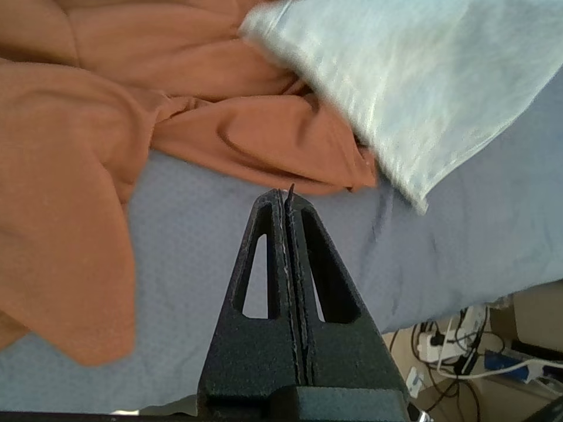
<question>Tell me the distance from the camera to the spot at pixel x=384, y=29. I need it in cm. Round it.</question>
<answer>40</answer>
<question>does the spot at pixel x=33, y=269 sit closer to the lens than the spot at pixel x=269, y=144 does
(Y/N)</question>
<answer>Y.</answer>
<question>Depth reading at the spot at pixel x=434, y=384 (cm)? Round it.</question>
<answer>136</answer>
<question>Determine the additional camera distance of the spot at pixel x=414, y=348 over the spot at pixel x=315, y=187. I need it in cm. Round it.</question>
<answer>95</answer>
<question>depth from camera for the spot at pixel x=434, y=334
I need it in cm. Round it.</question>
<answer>134</answer>
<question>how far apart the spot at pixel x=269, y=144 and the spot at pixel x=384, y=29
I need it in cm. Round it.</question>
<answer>18</answer>
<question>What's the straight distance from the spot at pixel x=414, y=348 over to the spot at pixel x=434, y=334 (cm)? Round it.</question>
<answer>9</answer>
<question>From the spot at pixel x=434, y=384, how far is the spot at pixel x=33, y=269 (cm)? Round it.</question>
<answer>144</answer>
